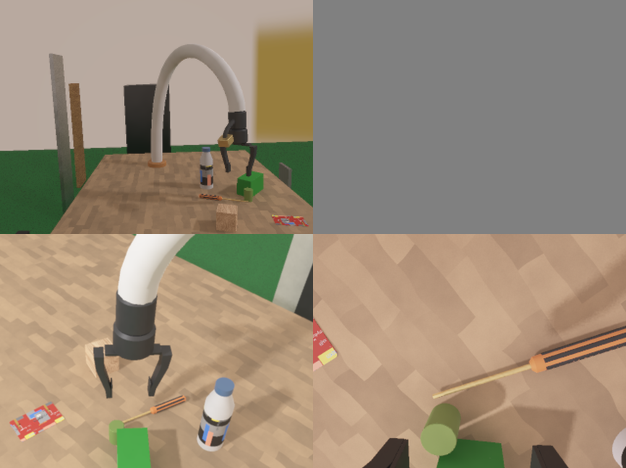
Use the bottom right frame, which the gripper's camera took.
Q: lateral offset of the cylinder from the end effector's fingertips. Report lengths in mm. left 21 millimetres
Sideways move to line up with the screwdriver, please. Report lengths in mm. right 68 millimetres
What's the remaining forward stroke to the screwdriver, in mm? 79 millimetres
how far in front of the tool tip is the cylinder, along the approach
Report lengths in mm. 56 millimetres
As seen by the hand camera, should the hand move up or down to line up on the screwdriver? up
